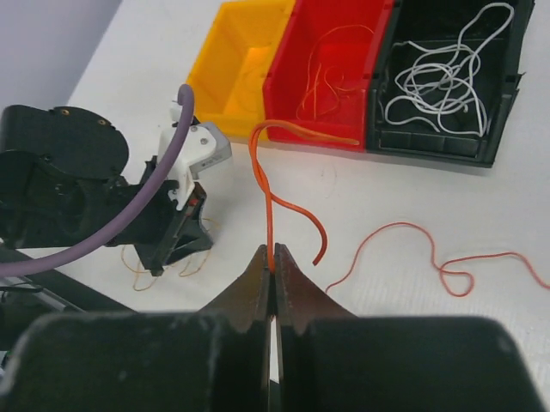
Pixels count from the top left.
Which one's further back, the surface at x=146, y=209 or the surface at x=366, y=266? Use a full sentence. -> Checking the surface at x=146, y=209 against the surface at x=366, y=266, the farther from the camera turns out to be the surface at x=366, y=266.
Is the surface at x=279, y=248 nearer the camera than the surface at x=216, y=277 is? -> Yep.
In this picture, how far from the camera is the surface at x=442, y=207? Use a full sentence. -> The camera sees the surface at x=442, y=207 at a depth of 13.2 inches.
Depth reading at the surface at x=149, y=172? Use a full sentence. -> From the viewpoint of this photo, the surface at x=149, y=172 is 12.8 inches away.
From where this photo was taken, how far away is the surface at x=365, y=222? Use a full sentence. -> The distance from the camera to the surface at x=365, y=222 comes out to 14.2 inches.
